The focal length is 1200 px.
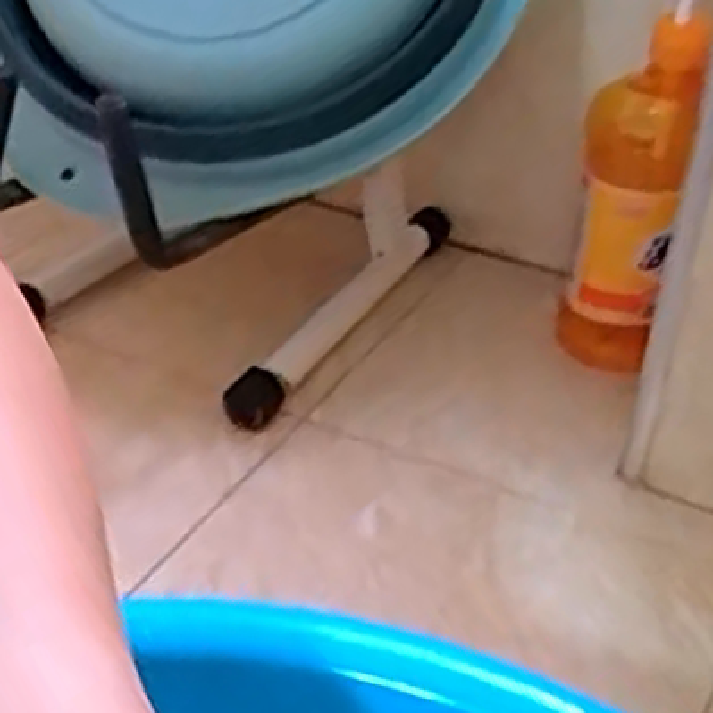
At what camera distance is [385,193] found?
2.877 ft

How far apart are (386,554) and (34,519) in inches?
17.10

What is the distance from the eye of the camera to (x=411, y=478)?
73.1cm

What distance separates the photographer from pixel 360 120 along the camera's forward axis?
68.6cm

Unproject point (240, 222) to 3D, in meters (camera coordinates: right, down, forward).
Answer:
(-0.070, -0.081, 0.738)

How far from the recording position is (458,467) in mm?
746

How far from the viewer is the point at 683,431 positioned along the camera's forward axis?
27.44 inches

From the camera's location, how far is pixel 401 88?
27.22 inches

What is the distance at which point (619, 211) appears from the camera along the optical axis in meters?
0.762

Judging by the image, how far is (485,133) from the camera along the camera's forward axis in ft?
3.041

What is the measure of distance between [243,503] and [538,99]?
0.385m

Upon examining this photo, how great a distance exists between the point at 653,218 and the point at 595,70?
5.93 inches

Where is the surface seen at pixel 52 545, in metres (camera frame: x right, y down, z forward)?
(-0.070, 0.044, 0.279)

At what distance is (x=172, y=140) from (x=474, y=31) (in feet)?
0.613

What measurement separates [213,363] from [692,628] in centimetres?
38.0

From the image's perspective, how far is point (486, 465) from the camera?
0.749 m

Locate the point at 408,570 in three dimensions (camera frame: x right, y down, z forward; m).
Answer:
(0.030, 0.124, 0.686)
